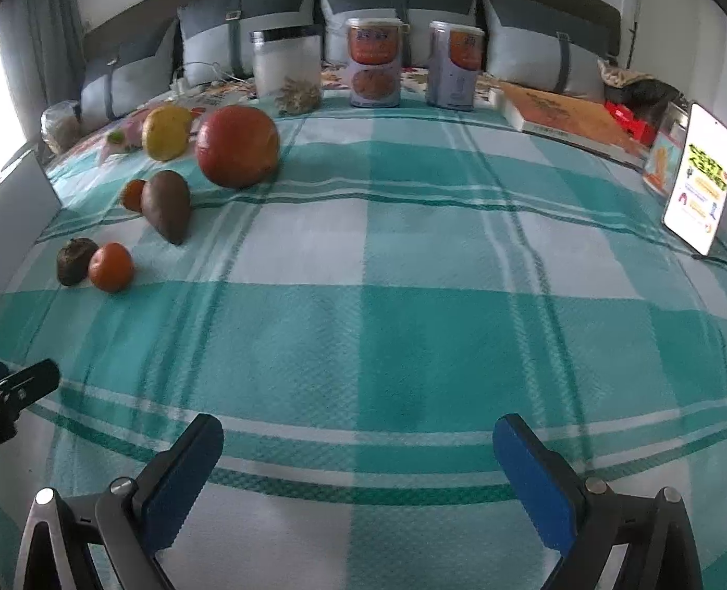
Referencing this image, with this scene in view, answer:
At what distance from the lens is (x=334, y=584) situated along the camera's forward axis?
0.075 meters

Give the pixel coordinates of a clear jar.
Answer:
(287, 73)

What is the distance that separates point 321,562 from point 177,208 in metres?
0.213

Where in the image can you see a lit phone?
[699, 177]

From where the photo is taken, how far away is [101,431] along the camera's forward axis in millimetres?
105

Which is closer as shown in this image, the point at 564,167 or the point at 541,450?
the point at 541,450

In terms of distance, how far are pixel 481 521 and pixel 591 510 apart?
5.2 centimetres

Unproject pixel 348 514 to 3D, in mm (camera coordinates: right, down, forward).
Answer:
(-5, 76, 92)

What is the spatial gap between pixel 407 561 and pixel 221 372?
10.7 cm

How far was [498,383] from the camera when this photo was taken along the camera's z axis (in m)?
0.123

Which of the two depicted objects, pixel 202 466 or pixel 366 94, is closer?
pixel 202 466

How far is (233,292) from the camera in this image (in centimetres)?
15.7

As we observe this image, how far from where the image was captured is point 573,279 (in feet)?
0.526

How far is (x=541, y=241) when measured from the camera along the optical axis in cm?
18.1

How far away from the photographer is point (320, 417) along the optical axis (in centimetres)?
11.6

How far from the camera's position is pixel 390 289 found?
15.6 cm

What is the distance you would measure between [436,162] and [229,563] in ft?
0.935

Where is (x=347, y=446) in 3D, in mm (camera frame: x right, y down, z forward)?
(-6, 55, 109)

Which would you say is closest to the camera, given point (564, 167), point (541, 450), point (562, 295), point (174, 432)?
point (541, 450)
